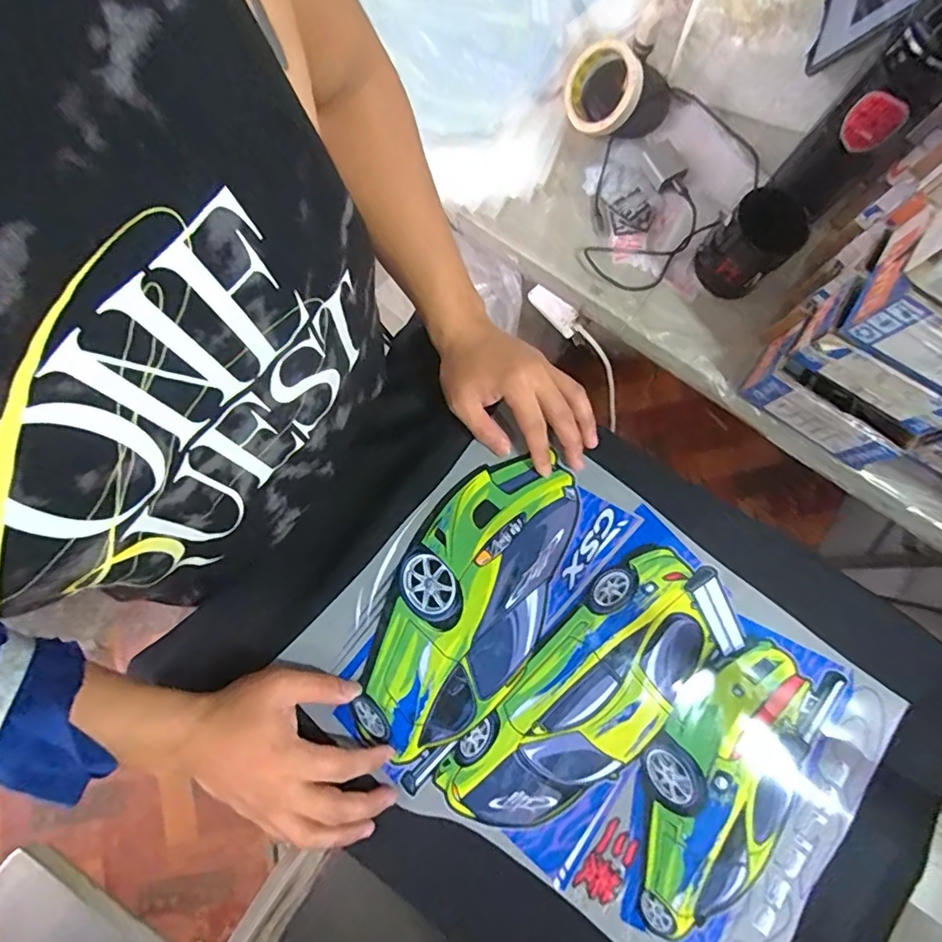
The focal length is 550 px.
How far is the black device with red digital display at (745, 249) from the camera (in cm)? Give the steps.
Edges: (794, 198), (708, 292)
Physical size ~ 14.4 cm
Size in pixels = sqrt((794 - 708)**2 + (292 - 198)**2) = 127 px
Distance = focal length * physical size / size in pixels = 550 * 14.4 / 127 = 62.4 cm
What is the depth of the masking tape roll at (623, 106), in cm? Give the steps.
Edges: (605, 38), (605, 136)
Physical size ~ 11.9 cm
Size in pixels = 136 - 38 = 98 px
Distance = focal length * physical size / size in pixels = 550 * 11.9 / 98 = 66.8 cm
